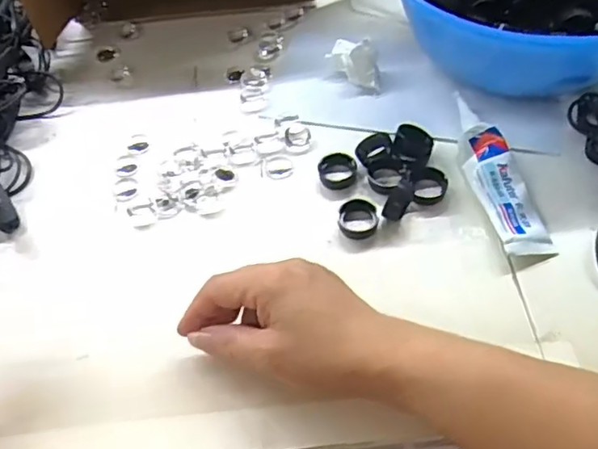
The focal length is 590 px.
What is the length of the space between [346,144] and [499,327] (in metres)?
0.18

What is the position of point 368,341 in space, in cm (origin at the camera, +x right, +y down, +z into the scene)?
(3.6, 6.1, 30.7)

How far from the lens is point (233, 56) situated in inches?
21.30

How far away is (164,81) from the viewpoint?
531 mm

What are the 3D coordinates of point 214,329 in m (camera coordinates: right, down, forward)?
(-0.049, 0.061, 0.341)

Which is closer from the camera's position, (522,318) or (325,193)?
(522,318)

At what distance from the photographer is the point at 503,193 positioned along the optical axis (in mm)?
411

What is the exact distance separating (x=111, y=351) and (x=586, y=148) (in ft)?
1.18

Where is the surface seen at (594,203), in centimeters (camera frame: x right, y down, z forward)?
(20.2, -1.5, 40.5)

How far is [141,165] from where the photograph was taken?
468mm

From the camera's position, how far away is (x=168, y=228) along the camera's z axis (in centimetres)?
43.1

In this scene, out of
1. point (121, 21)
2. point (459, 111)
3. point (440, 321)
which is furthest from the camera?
point (121, 21)

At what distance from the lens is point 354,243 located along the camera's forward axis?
41.1cm

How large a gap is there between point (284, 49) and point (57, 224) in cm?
25.1

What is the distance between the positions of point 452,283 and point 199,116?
247 millimetres

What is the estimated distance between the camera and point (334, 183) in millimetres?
440

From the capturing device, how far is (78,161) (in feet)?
1.57

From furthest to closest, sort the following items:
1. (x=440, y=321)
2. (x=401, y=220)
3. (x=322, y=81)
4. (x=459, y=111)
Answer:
(x=322, y=81)
(x=459, y=111)
(x=401, y=220)
(x=440, y=321)

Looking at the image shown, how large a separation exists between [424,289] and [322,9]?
1.051 feet

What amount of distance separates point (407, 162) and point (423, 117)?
2.08 inches

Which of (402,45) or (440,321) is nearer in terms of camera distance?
(440,321)

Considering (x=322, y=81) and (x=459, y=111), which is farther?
(x=322, y=81)

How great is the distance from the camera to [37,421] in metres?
0.35
